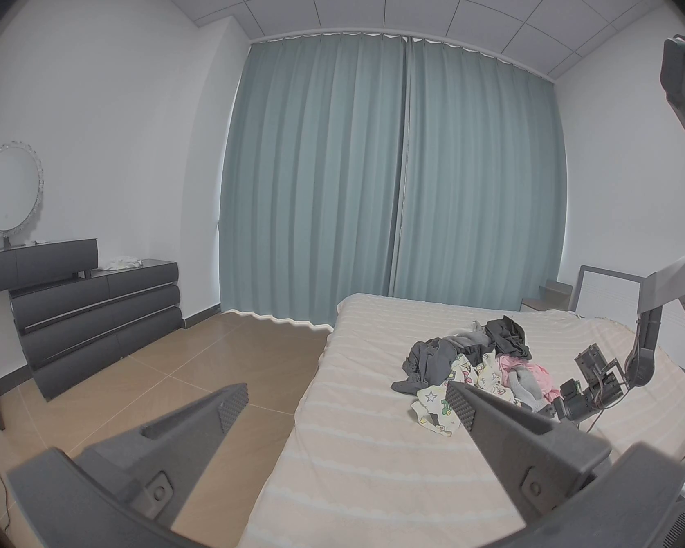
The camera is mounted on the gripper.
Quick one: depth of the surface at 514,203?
148.4 cm.
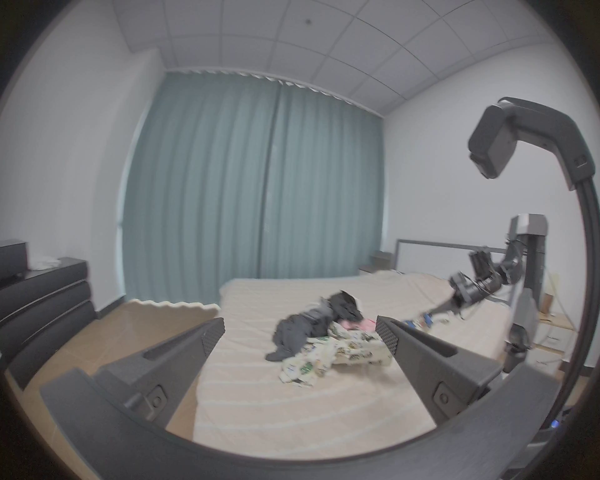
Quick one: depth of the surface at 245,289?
117.3 cm.
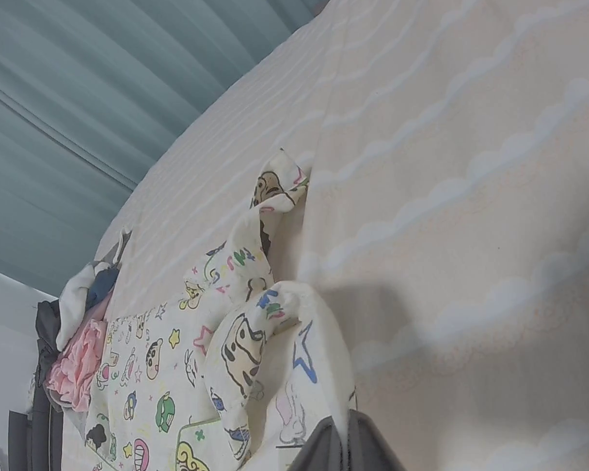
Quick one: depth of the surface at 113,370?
35.5 cm.
